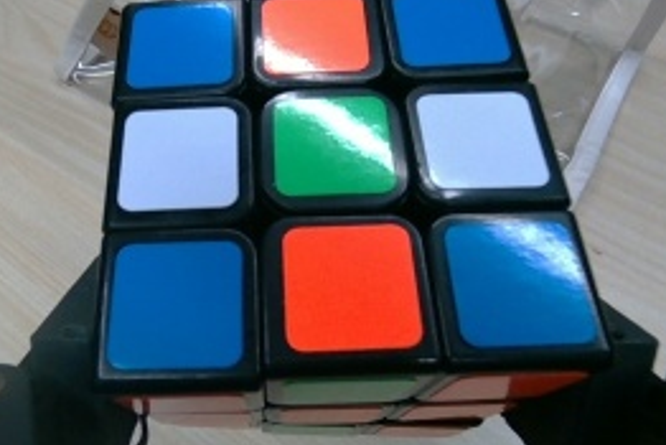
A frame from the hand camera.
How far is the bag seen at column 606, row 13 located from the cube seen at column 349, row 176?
0.332 m

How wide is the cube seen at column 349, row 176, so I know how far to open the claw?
0.019 m

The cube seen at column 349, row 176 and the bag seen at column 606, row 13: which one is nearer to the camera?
The cube

